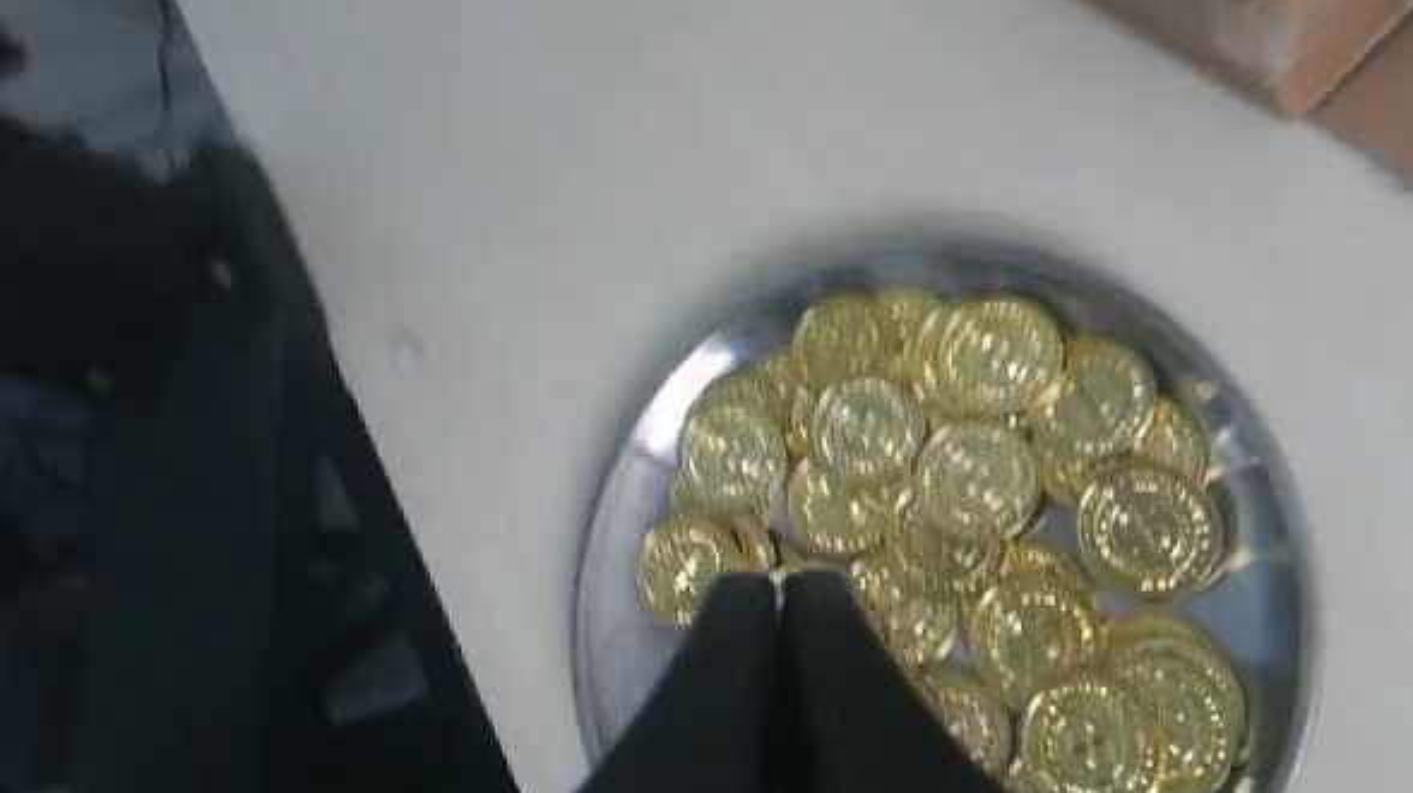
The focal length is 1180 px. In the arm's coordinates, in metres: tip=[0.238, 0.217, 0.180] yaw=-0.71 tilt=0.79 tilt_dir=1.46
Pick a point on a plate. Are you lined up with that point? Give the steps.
Plate: pixel (616, 597)
Where the gripper would land, going straight down: (1152, 673)
Offset right in the picture ≈ -0.155 m
Offset up in the picture ≈ 0.020 m
Picture right, in the arm's axes = (cos(yaw), sin(yaw)) = (cos(-0.71), sin(-0.71)) = (0.758, -0.652)
Picture up, in the arm's axes = (-sin(yaw), cos(yaw)) = (0.652, 0.758)
Move = offset right · picture right + offset up · picture up = -0.155 · (0.758, -0.652) + 0.020 · (0.652, 0.758) = (-0.104, 0.116) m
Target = tip + move = (0.238, 0.217) + (-0.104, 0.116) = (0.134, 0.333) m
Distance to move = √((-0.104)² + 0.116²) = 0.156 m
Lined up (within 0.02 m)? 0.156 ≥ 0.02, so no
